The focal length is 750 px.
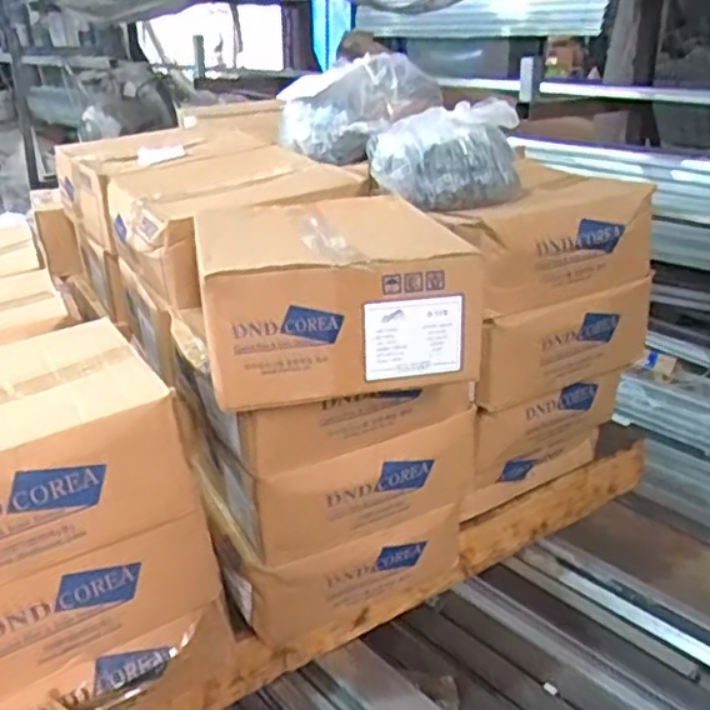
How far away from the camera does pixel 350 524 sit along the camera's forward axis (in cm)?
92.0

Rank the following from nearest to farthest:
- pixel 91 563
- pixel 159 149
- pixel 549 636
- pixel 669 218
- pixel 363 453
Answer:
pixel 91 563 → pixel 363 453 → pixel 549 636 → pixel 159 149 → pixel 669 218

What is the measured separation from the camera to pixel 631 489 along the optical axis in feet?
4.729

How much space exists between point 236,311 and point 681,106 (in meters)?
2.124

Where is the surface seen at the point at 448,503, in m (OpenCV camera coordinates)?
(0.126, 0.201, 1.023)

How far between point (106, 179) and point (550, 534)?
919 mm

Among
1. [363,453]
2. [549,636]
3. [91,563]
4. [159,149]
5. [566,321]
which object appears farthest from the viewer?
[159,149]

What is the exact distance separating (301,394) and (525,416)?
0.435 metres

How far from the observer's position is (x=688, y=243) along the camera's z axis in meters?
2.181

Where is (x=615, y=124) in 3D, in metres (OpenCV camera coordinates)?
(0.847, -0.749, 2.452)

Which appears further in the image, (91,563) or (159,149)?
(159,149)

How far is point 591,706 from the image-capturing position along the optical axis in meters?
0.986

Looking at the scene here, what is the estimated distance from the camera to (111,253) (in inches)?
48.21

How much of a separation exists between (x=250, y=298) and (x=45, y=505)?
26.4 centimetres

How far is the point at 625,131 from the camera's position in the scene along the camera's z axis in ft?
8.070

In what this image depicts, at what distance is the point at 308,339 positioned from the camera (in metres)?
0.735

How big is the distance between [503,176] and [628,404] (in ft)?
3.519

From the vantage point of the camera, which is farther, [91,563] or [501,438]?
[501,438]

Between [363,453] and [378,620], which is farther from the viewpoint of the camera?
[378,620]

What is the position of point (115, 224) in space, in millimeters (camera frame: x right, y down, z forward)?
(-356, -194, 1122)

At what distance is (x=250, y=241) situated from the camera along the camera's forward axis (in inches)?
32.60

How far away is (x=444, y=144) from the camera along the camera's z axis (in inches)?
39.61

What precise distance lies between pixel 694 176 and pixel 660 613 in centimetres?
150.5
